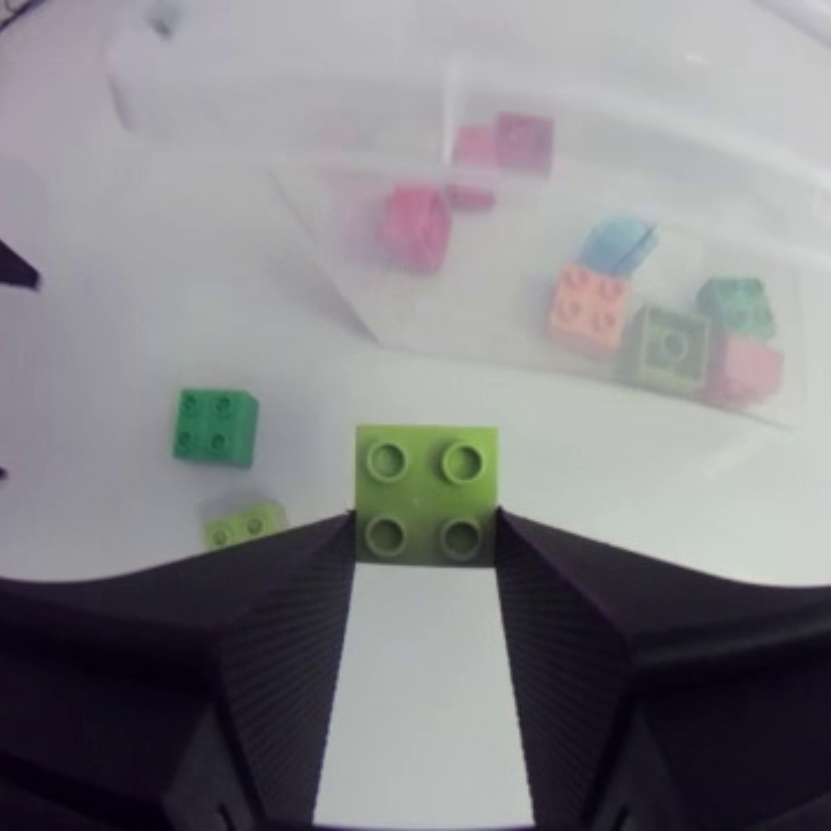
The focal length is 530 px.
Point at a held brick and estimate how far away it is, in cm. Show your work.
Location: (428, 492)
Edge pixels: (354, 496), (497, 496)
Span in the image = 497 − 354 = 143 px
Real span ≈ 2.9 cm
Depth = focal length × real span / span in the image = 530 × 2.9 / 143 = 10.7 cm
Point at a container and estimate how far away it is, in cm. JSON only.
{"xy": [822, 255], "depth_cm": 7.5}
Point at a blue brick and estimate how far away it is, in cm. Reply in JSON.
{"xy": [617, 238], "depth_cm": 10.2}
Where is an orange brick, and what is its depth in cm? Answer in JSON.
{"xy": [585, 301], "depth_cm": 14.6}
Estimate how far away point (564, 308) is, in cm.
15.4
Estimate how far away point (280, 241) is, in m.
0.26
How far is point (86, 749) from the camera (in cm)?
2.8
